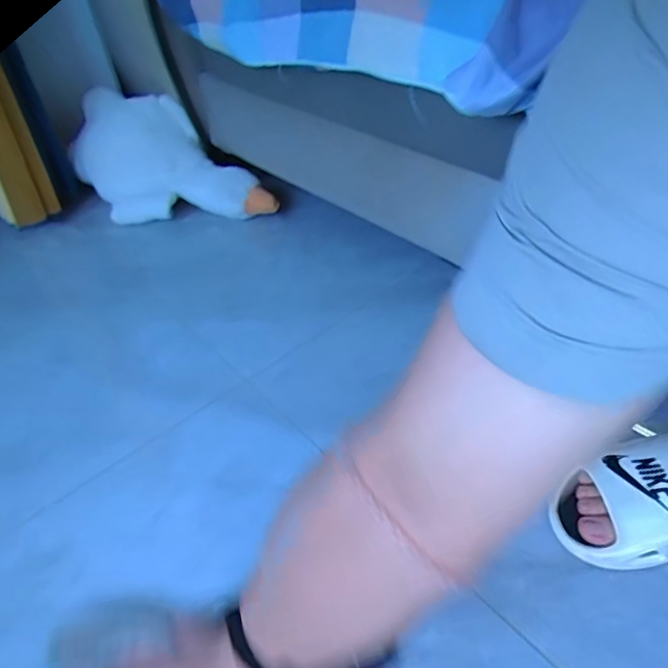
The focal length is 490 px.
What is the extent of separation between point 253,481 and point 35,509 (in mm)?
259

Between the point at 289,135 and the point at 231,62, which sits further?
the point at 231,62

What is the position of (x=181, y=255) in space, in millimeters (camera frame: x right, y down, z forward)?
(-325, -168, 1055)

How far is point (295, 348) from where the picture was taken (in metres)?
0.789

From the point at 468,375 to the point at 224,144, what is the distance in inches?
38.18

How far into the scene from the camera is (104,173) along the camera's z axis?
3.531 feet

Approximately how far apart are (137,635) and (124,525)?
14.0 centimetres

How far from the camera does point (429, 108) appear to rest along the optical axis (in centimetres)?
62.1

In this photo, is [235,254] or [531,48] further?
[235,254]

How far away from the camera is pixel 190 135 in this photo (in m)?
1.047

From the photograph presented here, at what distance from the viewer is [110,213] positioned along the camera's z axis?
3.582ft

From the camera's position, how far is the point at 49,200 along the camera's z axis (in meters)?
1.034

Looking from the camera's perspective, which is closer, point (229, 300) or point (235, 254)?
point (229, 300)

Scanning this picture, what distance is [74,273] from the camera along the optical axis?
1.003 m

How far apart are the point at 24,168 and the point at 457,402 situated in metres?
1.046

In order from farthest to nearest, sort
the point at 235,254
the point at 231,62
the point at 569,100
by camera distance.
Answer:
the point at 235,254 → the point at 231,62 → the point at 569,100

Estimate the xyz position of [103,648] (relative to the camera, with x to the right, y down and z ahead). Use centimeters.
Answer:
(-21.2, 28.9, 45.5)

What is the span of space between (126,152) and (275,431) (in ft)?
2.473

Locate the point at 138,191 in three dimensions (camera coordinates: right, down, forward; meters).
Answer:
(-0.425, -0.310, 1.074)

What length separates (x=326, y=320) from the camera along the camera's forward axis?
83.7 cm

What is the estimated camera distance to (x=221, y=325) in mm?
835

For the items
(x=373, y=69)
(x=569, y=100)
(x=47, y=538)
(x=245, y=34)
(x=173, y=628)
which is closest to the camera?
(x=569, y=100)

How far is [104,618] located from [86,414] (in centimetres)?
28.1
